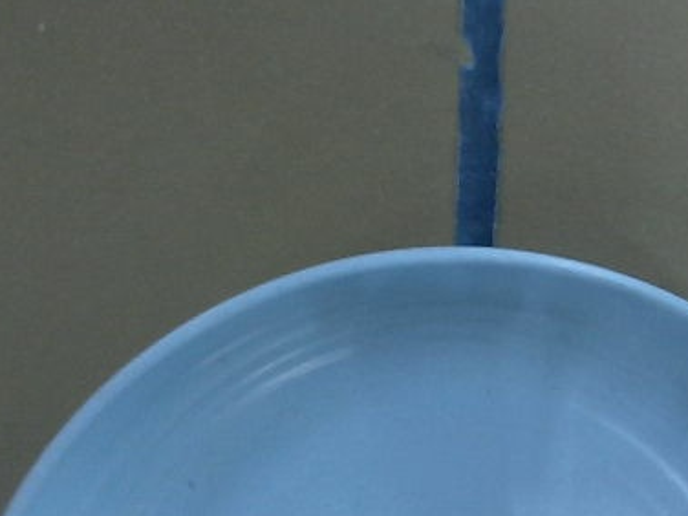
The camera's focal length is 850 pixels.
Q1. What's the depth of the spot at <121, 59> in this frame in centimetres?
A1. 19.1 centimeters.

Q2. What's the depth of the spot at <185, 118> in this frame in centimetres?
A2. 19.0 centimeters.

Q3. What's the depth of the spot at <405, 189> in this frame in centimetres?
A3. 18.5 centimeters.

Q4. What's the depth of the spot at <445, 26> in this frame in centimetres?
A4. 18.2 centimeters.

Q5. What's the depth of the spot at <630, 196> in this frame in centimetres?
A5. 18.0 centimeters.

Q6. What's the depth of the spot at <291, 343> in this frame in centimetres?
A6. 17.8 centimeters.

